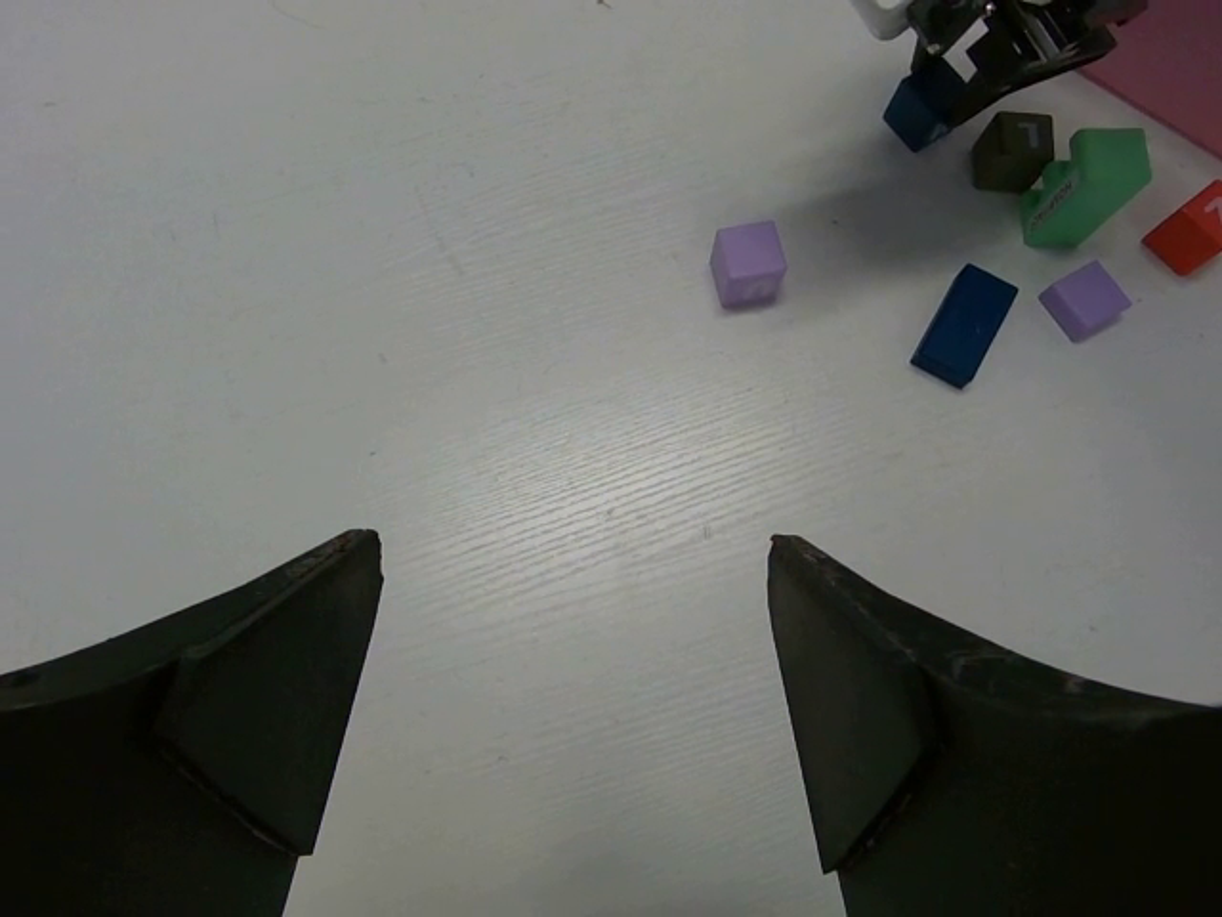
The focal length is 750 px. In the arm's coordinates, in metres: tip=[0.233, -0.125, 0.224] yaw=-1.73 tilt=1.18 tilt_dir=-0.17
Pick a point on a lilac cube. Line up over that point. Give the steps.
Lilac cube: at (749, 266)
Spot straight below the gripper: (581, 632)
Error right in the image ≈ 0.082 m
Error up in the image ≈ 0.175 m
Image right, in the arm's axes = (cos(yaw), sin(yaw)) = (cos(-1.73), sin(-1.73)) = (-0.159, -0.987)
Image up, in the arm's axes = (-sin(yaw), cos(yaw)) = (0.987, -0.159)
Move = error right * image right + error up * image up = 0.082 * (-0.159, -0.987) + 0.175 * (0.987, -0.159) = (0.160, -0.109) m
Target = tip + move = (0.233, -0.125) + (0.160, -0.109) = (0.393, -0.234) m
Distance to move = sqrt(0.160^2 + (-0.109)^2) = 0.194 m
Lined up before the move (within 0.02 m)? 0.194 >= 0.02, so no
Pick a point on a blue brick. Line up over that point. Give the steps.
Blue brick: at (974, 310)
Spot straight below the gripper: (581, 632)
Error right in the image ≈ 0.200 m
Error up in the image ≈ 0.159 m
Image right, in the arm's axes = (cos(yaw), sin(yaw)) = (cos(-1.73), sin(-1.73)) = (-0.159, -0.987)
Image up, in the arm's axes = (-sin(yaw), cos(yaw)) = (0.987, -0.159)
Move = error right * image right + error up * image up = 0.200 * (-0.159, -0.987) + 0.159 * (0.987, -0.159) = (0.125, -0.223) m
Target = tip + move = (0.233, -0.125) + (0.125, -0.223) = (0.358, -0.348) m
Distance to move = sqrt(0.125^2 + (-0.223)^2) = 0.256 m
Lined up before the move (within 0.02 m)? 0.256 >= 0.02, so no
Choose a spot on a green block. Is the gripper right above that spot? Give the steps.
Green block: at (1083, 191)
Spot straight below the gripper: (581, 632)
Error right in the image ≈ 0.242 m
Error up in the image ≈ 0.204 m
Image right, in the arm's axes = (cos(yaw), sin(yaw)) = (cos(-1.73), sin(-1.73)) = (-0.159, -0.987)
Image up, in the arm's axes = (-sin(yaw), cos(yaw)) = (0.987, -0.159)
Move = error right * image right + error up * image up = 0.242 * (-0.159, -0.987) + 0.204 * (0.987, -0.159) = (0.163, -0.271) m
Target = tip + move = (0.233, -0.125) + (0.163, -0.271) = (0.396, -0.396) m
Distance to move = sqrt(0.163^2 + (-0.271)^2) = 0.316 m
Lined up (within 0.02 m)? 0.316 >= 0.02, so no
